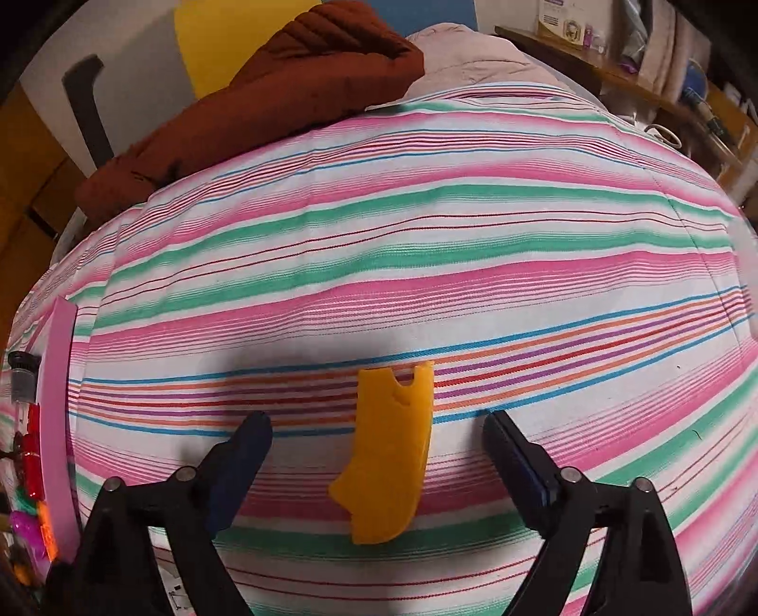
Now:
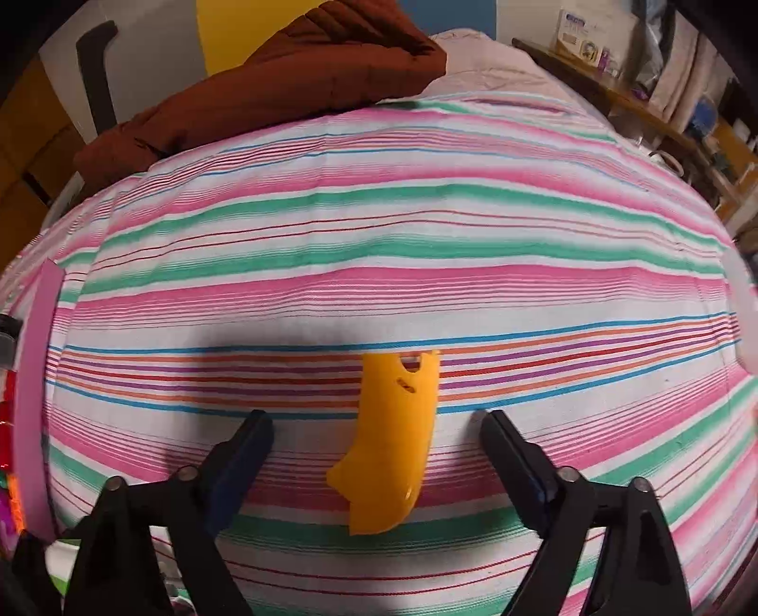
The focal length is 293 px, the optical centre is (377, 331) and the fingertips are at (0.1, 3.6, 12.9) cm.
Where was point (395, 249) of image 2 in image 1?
[388, 260]
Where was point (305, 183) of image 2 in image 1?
[297, 202]
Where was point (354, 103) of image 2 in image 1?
[337, 115]
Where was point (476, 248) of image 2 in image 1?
[470, 251]
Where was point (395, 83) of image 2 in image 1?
[375, 90]
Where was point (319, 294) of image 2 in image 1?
[316, 313]
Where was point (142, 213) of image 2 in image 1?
[146, 245]
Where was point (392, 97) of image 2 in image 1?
[375, 104]
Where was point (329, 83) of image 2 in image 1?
[312, 97]
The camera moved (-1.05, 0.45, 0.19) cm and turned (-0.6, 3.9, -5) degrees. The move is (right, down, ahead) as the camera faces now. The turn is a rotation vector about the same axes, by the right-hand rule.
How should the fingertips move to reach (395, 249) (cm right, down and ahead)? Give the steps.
Match in image 1: (388, 260)
Lens distortion: small
Without the rotation = (388, 260) rotated by (0.6, -3.9, 5) degrees = (374, 257)
Parallax in x = 374 - 395 = -21 px
Pixels from centre = 374 - 377 = -3 px
Depth = (focal length × move right - pixels from centre × move ahead) / parallax = (293 × (-1.05) - (-3) × 0.19) / (-21) = (-307.65 - (-0.57)) / (-21) = -307.08 / (-21) = 14.6 cm
Right of the camera ≈ 0.9 cm
Down from the camera ≈ -4.3 cm
Offset = (right, down, depth) - fingertips = (0.9, -4.3, 14.6) - (0.1, 3.6, 12.9) = (0.8, -7.9, 1.7) cm
Between the fingers? no
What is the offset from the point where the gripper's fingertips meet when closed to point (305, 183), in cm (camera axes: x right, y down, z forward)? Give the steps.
Match in image 1: (297, 202)
Lens distortion: large, but it has little effect on this depth
Without the rotation = (297, 202) rotated by (0.6, -3.9, 5) degrees = (287, 188)
Parallax in x = 287 - 305 = -18 px
Pixels from centre = 287 - 377 = -90 px
Depth = (focal length × move right - pixels from centre × move ahead) / parallax = (293 × (-1.05) - (-90) × 0.19) / (-18) = (-307.65 - (-17.1)) / (-18) = -290.55 / (-18) = 16.1 cm
Right of the camera ≈ -4.5 cm
Down from the camera ≈ -9.2 cm
Offset = (right, down, depth) - fingertips = (-4.5, -9.2, 16.1) - (0.1, 3.6, 12.9) = (-4.6, -12.8, 3.2) cm
Between the fingers? no
